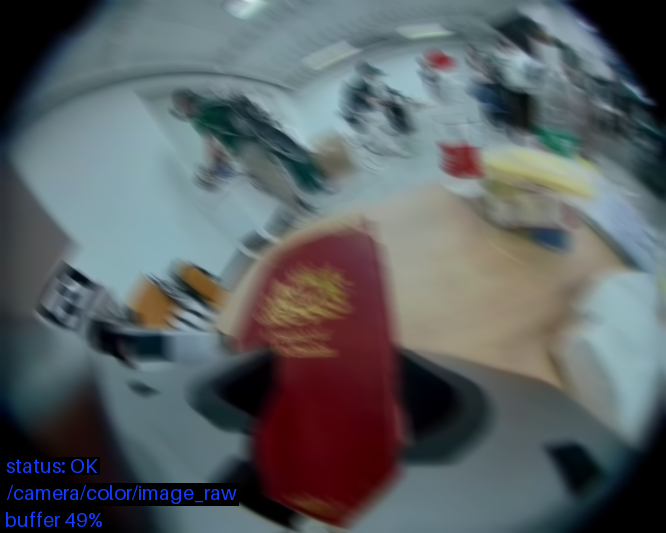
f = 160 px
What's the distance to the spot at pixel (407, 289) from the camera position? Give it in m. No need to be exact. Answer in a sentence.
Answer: Along the camera's viewing axis, the spot at pixel (407, 289) is 0.16 metres out.
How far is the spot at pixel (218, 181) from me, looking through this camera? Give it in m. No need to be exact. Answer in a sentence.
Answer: The distance between the camera and the spot at pixel (218, 181) comes out to 1.07 metres.
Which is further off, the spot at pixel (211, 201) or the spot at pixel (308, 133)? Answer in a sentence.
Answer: Looking at the spot at pixel (211, 201) and the spot at pixel (308, 133), the one further back is the spot at pixel (308, 133).
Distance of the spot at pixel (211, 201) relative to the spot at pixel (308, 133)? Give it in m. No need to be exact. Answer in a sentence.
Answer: In the real scene, the spot at pixel (308, 133) and the spot at pixel (211, 201) are separated by 4.36 metres, point to point.
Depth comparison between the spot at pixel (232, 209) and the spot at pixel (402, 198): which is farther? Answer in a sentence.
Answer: Comparing how far the spot at pixel (232, 209) and the spot at pixel (402, 198) are from the camera, the farther is the spot at pixel (232, 209).
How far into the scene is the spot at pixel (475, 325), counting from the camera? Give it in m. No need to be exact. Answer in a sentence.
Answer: From the viewpoint of this photo, the spot at pixel (475, 325) is 0.11 metres away.
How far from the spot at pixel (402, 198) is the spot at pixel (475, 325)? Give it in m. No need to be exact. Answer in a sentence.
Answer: Between the spot at pixel (475, 325) and the spot at pixel (402, 198), the distance is 0.26 metres.
